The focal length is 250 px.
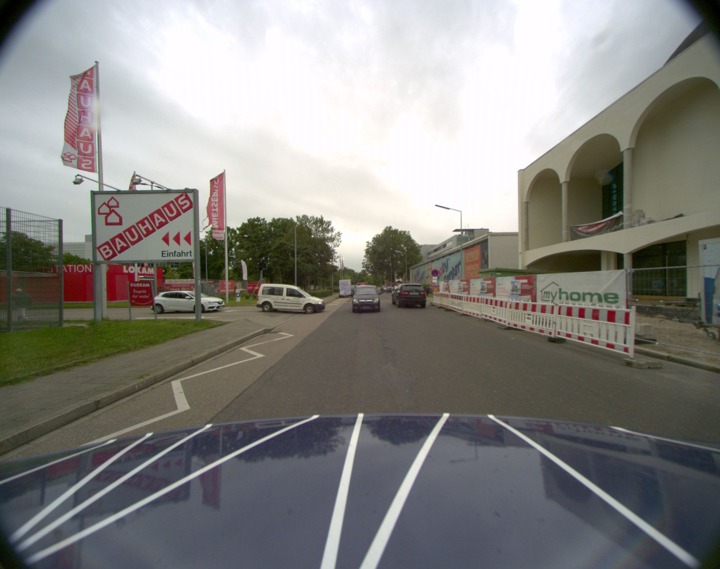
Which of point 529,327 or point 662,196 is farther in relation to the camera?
point 662,196

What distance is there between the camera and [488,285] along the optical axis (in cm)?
1453

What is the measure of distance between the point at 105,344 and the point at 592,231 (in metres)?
24.1

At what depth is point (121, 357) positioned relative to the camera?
622cm

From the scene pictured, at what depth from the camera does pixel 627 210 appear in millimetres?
13728

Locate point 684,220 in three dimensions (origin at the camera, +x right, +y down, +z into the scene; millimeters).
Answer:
(14393, -2980, 11257)

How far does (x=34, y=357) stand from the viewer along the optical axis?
5.90m

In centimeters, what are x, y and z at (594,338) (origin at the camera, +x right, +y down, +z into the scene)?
(532, 117, 576)

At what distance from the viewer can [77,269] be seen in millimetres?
23352

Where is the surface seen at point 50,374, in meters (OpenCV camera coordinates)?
(-6.13, 1.71, 4.99)

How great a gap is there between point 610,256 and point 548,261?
5.99 metres

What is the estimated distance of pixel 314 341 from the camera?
8020mm

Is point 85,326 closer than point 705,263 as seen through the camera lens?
No

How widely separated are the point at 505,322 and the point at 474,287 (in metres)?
7.70

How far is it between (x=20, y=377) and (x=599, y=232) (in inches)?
949

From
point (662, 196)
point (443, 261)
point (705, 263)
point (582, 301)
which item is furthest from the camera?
point (443, 261)

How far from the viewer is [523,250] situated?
22412mm

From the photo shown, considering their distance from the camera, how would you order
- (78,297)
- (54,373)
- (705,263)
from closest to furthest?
(54,373)
(705,263)
(78,297)

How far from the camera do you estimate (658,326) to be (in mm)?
9565

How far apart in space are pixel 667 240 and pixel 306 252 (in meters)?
47.7

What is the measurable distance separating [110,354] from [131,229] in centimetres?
639

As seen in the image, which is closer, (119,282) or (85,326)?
(85,326)

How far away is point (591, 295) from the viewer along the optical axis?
7794 millimetres
